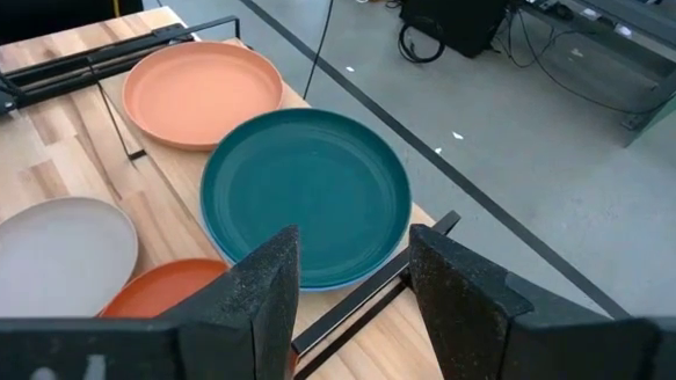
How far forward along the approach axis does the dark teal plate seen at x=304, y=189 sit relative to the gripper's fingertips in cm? About 24.0 cm.
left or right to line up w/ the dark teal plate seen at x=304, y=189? Left.
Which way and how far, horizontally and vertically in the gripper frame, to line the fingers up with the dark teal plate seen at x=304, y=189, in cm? Left: 3.2 cm, down: 8.7 cm.
